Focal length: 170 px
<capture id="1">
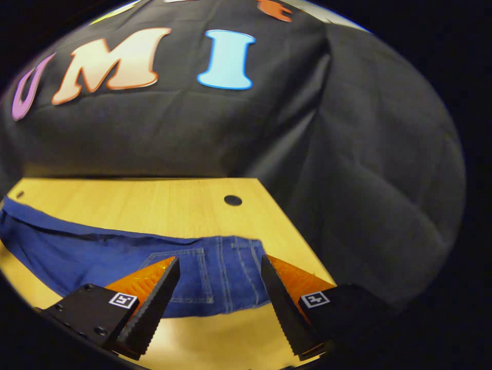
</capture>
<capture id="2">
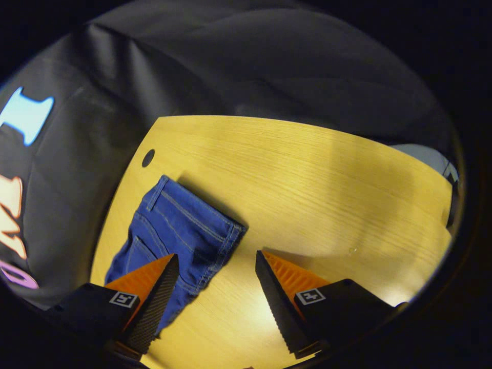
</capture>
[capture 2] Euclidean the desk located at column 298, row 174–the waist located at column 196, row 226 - 5.4 in
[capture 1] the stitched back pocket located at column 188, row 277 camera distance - 8.8 in
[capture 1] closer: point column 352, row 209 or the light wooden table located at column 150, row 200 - the light wooden table located at column 150, row 200
